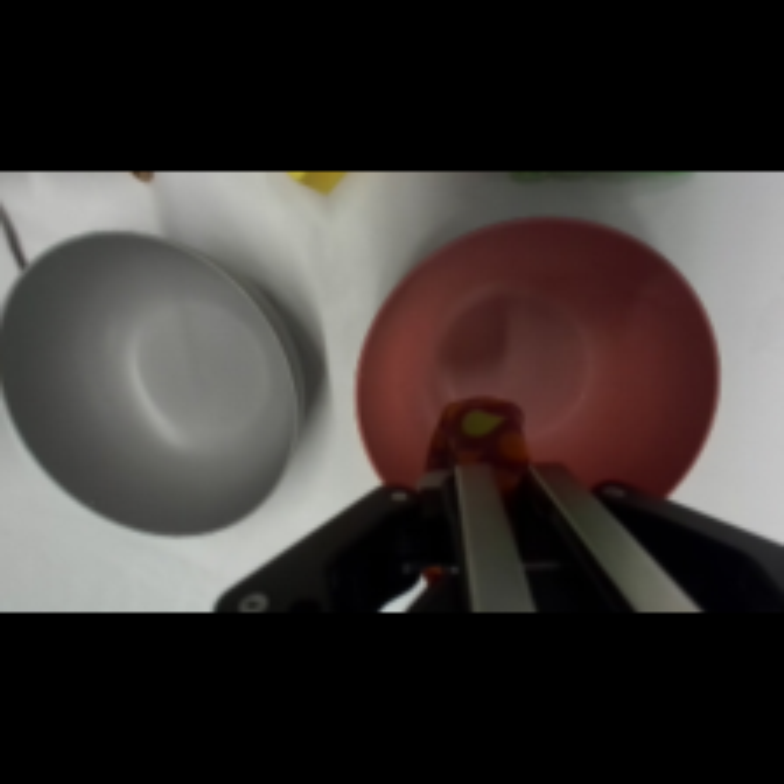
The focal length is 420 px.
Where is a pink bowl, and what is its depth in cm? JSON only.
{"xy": [607, 355], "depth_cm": 24.2}
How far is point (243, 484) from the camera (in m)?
0.277
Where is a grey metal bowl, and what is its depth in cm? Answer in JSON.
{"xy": [166, 393], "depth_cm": 29.2}
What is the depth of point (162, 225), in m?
0.261
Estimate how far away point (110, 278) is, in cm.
24.3
